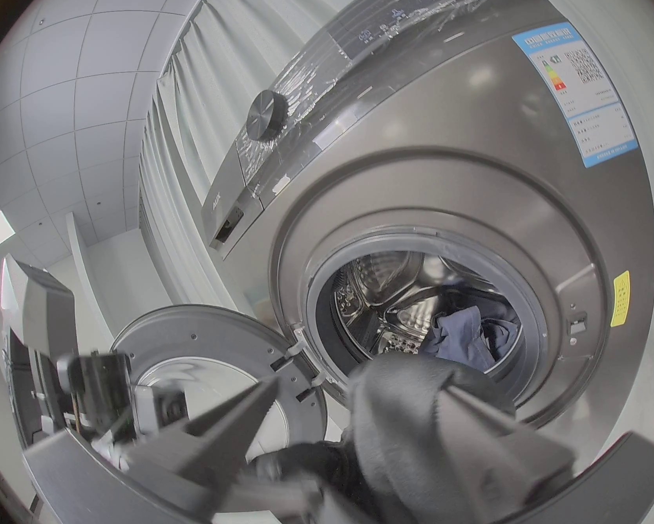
[request] Find the distance between the surface at (430, 297) and the camera. Measure in millimetres. A rough figure will do. Number only.
[reply] 484
[request] What's the z-distance of the surface at (304, 344) from the camera? Measure in millimetres. A rough figure will do. Number only.
[reply] 355
[request] Ranking the surface at (249, 278) and the surface at (228, 115) by distance from the camera, which comes out farther?
[reply] surface at (228, 115)
[request] How far is the surface at (228, 115) located from the surface at (212, 207)? Measure in millimetres. A rough figure will do. Number only.
[reply] 925
[request] What's the distance to the surface at (212, 207) from the camera position? Measure in millimetres. A rough figure will do. Number only.
[reply] 349
[request] Distance of the surface at (290, 185) from the lens? Measure in millimetres. A rough figure will do. Number only.
[reply] 226
[request] Determine whether the surface at (251, 275) is located at a distance greater than 300 mm from the camera.
[reply] yes
